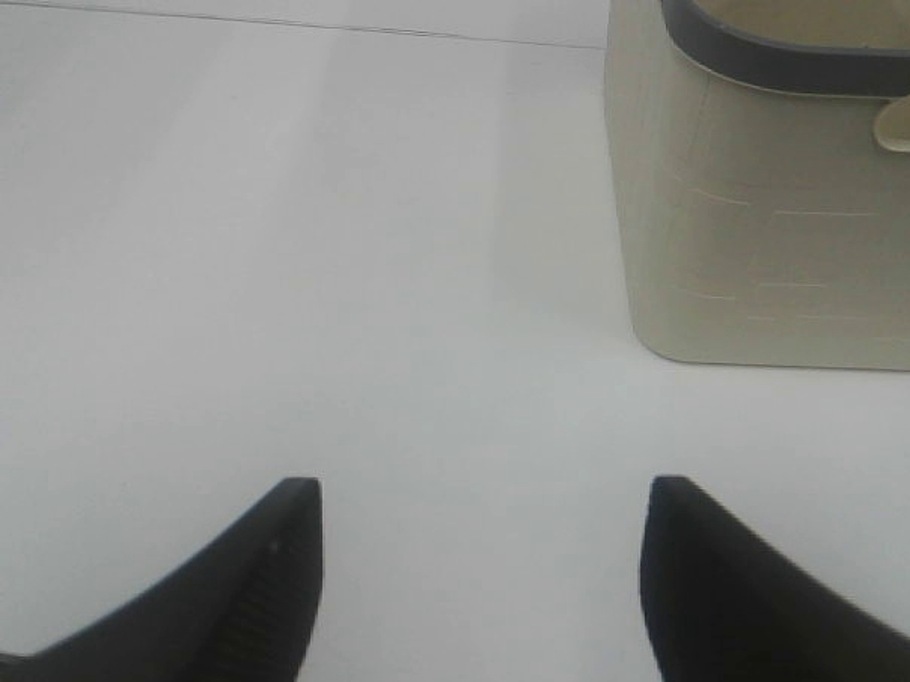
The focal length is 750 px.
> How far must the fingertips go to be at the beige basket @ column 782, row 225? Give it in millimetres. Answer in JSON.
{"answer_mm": 295}
